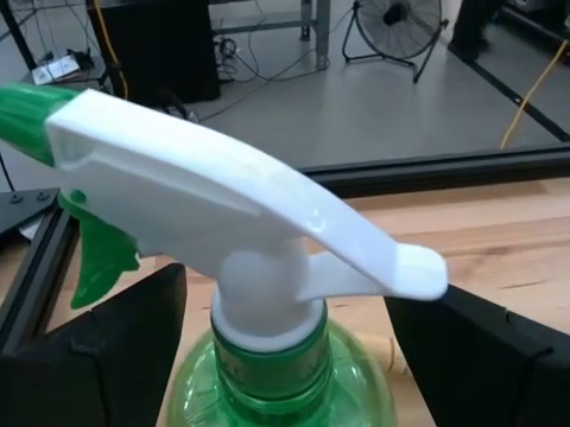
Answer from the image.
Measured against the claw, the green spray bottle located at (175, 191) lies left.
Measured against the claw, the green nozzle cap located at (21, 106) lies left.
